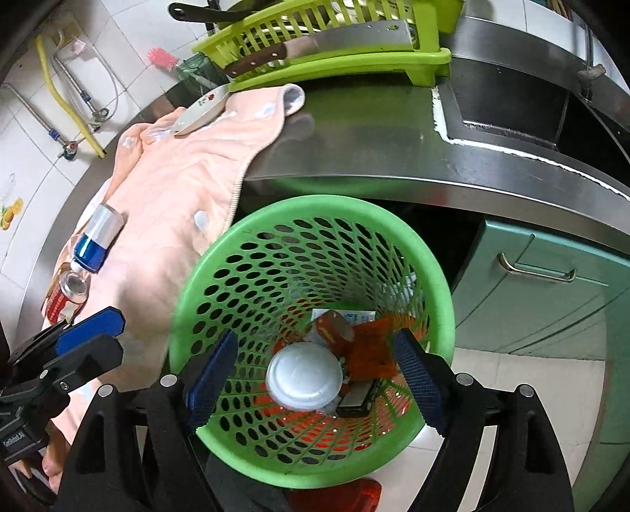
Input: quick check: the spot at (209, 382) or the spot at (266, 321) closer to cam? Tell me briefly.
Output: the spot at (209, 382)
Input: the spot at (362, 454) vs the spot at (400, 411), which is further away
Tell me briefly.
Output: The spot at (400, 411) sits farther back.
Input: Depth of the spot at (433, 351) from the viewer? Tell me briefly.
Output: Maybe 15.3 cm.
